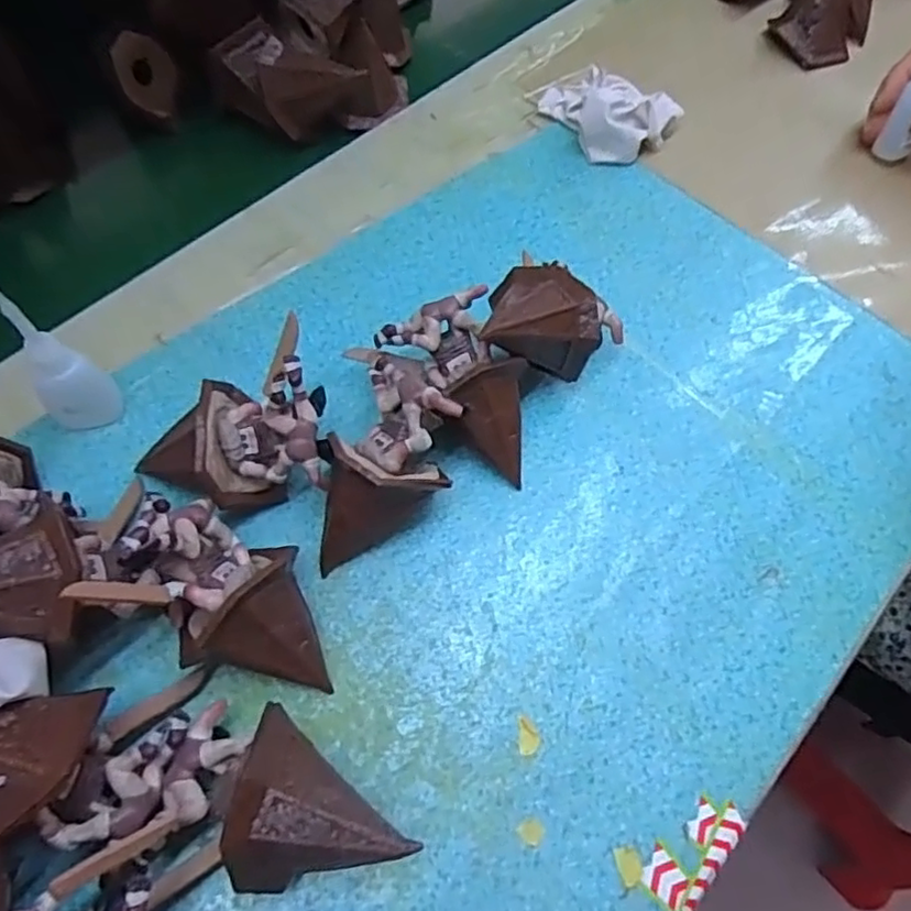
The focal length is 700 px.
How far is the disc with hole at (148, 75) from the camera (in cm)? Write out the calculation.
Opposite edges: (118, 34), (173, 119)
True size: about 6.9 cm
Apparent size = sqrt((173 - 118)^2 + (119 - 34)^2) = 101 px
Depth = focal length * true size / apparent size = 700 * 6.9 / 101 = 47.8 cm
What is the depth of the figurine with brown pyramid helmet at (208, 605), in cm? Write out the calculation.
Opposite edges: (105, 560), (332, 684)
True size: about 11.5 cm
Apparent size = sqrt((332 - 105)^2 + (684 - 560)^2) = 259 px
Depth = focal length * true size / apparent size = 700 * 11.5 / 259 = 31.1 cm
